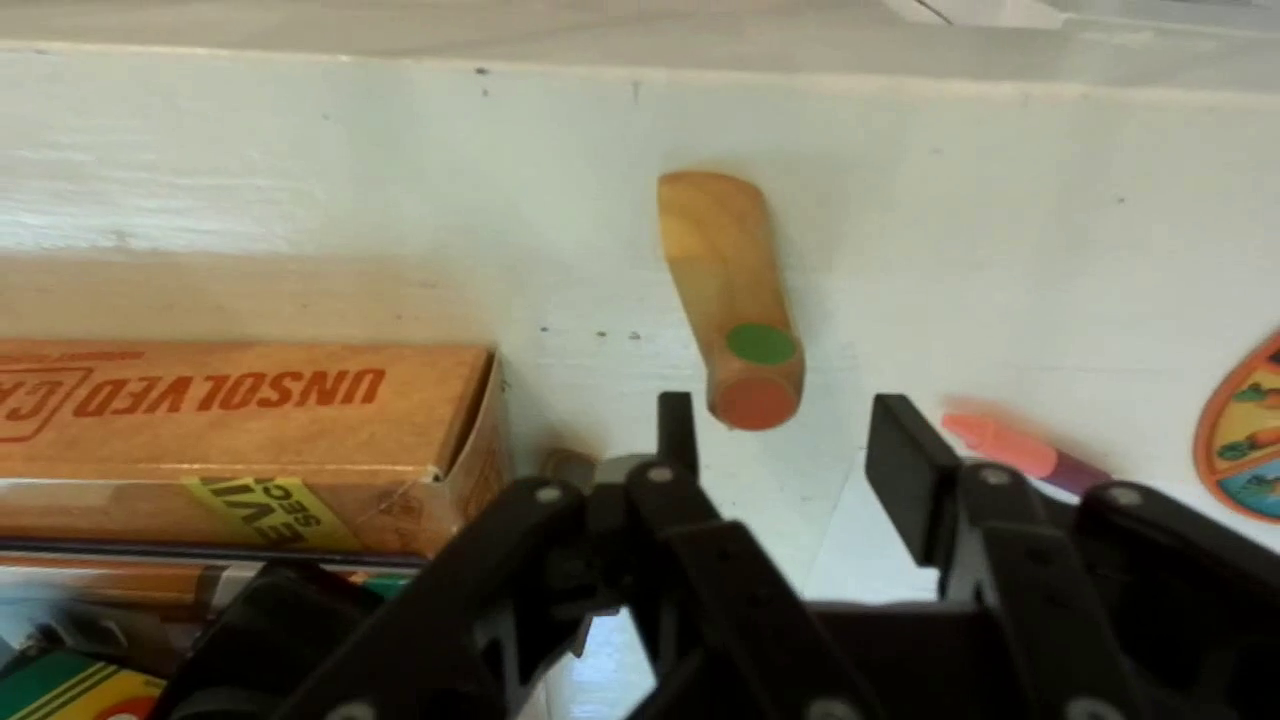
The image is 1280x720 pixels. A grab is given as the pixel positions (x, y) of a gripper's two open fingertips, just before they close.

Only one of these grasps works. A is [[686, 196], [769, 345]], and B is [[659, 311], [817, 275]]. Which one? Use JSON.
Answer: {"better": "B", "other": "slips"}

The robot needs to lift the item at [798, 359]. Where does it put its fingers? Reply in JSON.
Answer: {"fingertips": [[641, 303], [825, 245]]}

